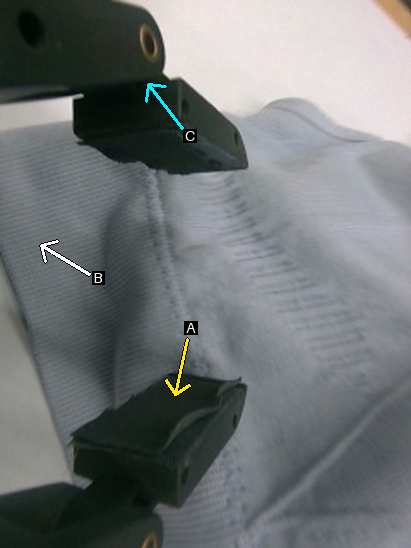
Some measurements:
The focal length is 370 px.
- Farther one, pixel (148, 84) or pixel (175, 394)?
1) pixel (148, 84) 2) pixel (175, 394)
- 2
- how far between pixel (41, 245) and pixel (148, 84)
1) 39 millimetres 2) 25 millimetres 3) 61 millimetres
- 3
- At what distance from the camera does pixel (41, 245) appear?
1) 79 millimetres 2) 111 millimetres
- 2
